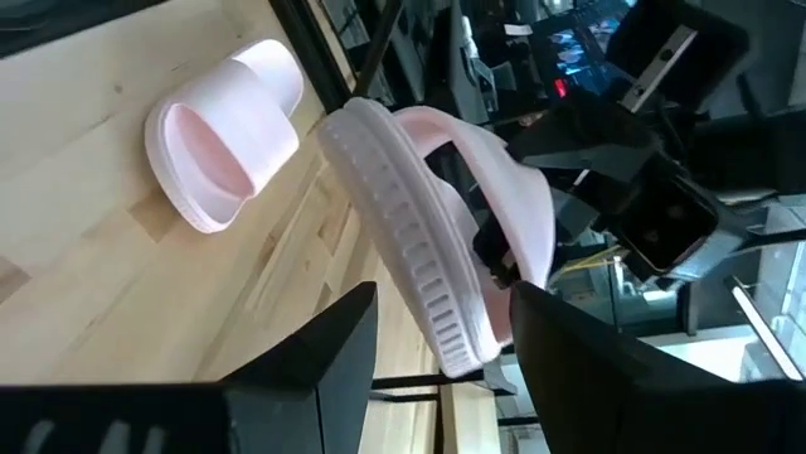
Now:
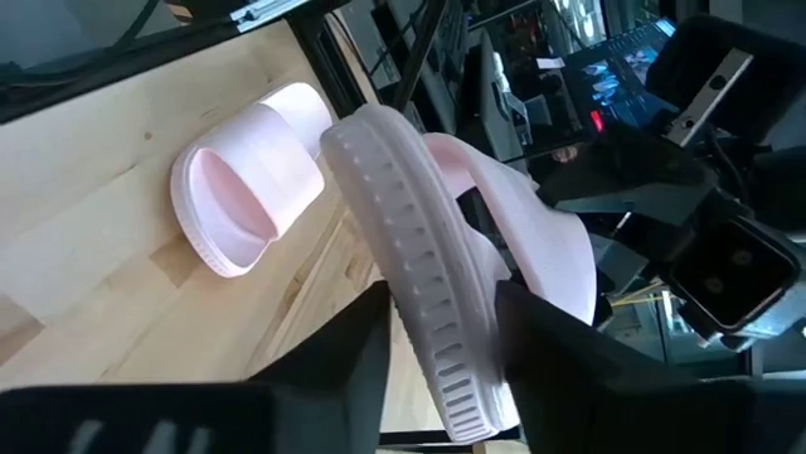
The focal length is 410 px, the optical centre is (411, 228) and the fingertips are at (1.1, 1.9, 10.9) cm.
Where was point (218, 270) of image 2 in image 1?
[197, 226]
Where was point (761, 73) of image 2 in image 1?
[703, 48]
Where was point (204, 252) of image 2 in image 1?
[183, 208]
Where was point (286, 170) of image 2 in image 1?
[261, 128]
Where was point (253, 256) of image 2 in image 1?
[231, 213]
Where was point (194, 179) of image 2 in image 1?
[169, 134]
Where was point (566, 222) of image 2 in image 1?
[531, 177]
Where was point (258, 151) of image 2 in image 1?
[233, 108]
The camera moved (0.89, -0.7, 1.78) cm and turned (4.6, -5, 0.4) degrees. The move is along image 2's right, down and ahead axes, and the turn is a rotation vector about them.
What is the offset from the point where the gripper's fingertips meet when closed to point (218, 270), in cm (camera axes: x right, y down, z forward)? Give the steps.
In image 1: (197, 226)
Lens distortion: small
With the camera's turn undone = (197, 226) rotated by (-4.6, 5, -0.4) degrees = (240, 260)
Disparity in x = 240 - 218 = 22 px
Pixels from centre = 240 - 411 = -171 px
Depth = (focal length × move right - pixels from centre × move ahead) / disparity = (410 × 0.89 - (-171) × 1.78) / 22 = (364.9 - (-304.38)) / 22 = 669.28 / 22 = 30.4 cm
Right of the camera ≈ -14.5 cm
Down from the camera ≈ 3.1 cm
From the fingertips = (right, down, depth) - fingertips = (-14.5, 3.1, 30.4) - (1.1, 1.9, 10.9) = (-15.6, 1.2, 19.5) cm
Would the fingertips close on that exact spot? no
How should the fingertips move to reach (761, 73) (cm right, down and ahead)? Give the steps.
In image 1: (703, 48)
Lens distortion: small
With the camera's turn undone = (703, 48) rotated by (-4.6, 5, -0.4) degrees = (748, 73)
Disparity in x = 748 - 761 = -13 px
Pixels from centre = 748 - 411 = 337 px
Depth = (focal length × move right - pixels from centre × move ahead) / disparity = (410 × 0.89 - 337 × 1.78) / (-13) = (364.9 - 599.86) / (-13) = -234.96 / (-13) = 18.1 cm
Right of the camera ≈ 15.6 cm
Down from the camera ≈ -6.9 cm
From the fingertips = (right, down, depth) - fingertips = (15.6, -6.9, 18.1) - (1.1, 1.9, 10.9) = (14.5, -8.8, 7.2) cm
Would the fingertips close on that exact spot? no
